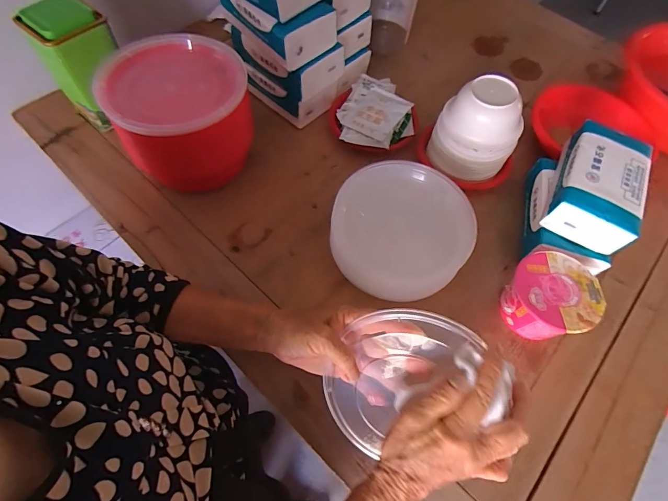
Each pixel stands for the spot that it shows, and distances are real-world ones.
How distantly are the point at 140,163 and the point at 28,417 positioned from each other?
1.166ft

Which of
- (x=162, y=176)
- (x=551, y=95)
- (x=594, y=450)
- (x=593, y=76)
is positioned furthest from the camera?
(x=593, y=76)

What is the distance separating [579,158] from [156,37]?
0.57m

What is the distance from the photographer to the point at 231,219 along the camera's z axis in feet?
1.73

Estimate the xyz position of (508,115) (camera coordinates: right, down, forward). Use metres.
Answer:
(0.224, -0.173, 0.477)

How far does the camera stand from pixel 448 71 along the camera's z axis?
715mm

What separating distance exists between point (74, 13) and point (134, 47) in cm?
10.9

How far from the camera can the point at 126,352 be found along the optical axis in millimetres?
294

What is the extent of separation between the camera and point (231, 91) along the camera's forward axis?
1.522ft

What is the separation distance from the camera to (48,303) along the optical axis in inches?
10.33

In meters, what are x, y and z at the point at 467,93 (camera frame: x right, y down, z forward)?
(0.176, -0.207, 0.491)

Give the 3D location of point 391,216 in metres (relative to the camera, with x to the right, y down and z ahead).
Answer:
(0.072, -0.043, 0.464)

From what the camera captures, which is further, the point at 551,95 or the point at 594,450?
the point at 551,95

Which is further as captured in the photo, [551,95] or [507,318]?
[551,95]

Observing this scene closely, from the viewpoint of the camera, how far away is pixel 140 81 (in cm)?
47.0

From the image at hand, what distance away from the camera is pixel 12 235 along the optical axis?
27.8cm

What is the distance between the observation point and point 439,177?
0.48 metres

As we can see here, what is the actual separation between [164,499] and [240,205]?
14.54 inches

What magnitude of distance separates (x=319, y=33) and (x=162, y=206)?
323 millimetres

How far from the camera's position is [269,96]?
0.62 metres

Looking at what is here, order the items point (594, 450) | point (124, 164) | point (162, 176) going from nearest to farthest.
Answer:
point (594, 450) → point (162, 176) → point (124, 164)

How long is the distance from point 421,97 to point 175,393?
595 millimetres
